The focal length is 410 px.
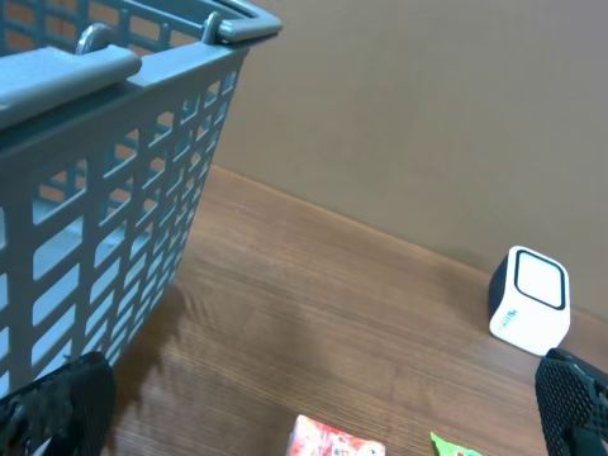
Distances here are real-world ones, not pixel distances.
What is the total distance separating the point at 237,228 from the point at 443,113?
33.6cm

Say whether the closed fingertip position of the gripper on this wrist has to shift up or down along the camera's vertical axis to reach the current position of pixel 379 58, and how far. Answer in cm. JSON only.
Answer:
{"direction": "up", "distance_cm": 27.0}

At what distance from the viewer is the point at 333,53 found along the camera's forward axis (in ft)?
1.906

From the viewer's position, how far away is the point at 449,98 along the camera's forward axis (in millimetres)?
566

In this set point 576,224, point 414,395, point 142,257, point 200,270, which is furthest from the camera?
point 576,224

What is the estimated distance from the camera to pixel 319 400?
1.243 feet

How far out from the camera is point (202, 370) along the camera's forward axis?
37.4 cm

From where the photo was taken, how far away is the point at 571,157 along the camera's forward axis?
0.558 meters

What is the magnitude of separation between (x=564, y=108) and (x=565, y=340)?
329 millimetres

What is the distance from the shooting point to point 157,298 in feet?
1.248

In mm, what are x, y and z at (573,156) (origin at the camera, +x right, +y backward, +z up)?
(381, -557, 102)

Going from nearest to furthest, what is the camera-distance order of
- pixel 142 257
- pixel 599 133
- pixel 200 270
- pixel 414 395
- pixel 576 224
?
pixel 142 257
pixel 414 395
pixel 200 270
pixel 599 133
pixel 576 224

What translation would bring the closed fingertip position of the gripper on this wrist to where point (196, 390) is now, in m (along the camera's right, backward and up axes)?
(-0.096, -0.260, -0.105)

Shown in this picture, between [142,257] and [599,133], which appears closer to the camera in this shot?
[142,257]

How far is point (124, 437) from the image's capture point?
308 millimetres

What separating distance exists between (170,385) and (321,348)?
0.506ft

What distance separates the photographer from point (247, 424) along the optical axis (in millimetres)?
341

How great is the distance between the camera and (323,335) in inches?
17.75

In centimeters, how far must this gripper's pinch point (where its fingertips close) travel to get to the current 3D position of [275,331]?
35.2

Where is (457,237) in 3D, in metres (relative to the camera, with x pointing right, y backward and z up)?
(0.253, -0.660, -0.016)

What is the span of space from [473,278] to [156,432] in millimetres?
509

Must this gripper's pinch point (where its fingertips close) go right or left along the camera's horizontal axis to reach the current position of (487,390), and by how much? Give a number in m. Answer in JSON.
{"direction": "right", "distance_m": 0.201}

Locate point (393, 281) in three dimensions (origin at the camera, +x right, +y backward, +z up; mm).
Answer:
(126, -574, -76)

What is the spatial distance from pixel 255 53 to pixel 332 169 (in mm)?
208

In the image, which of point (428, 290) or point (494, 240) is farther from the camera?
point (494, 240)

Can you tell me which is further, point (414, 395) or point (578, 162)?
point (578, 162)
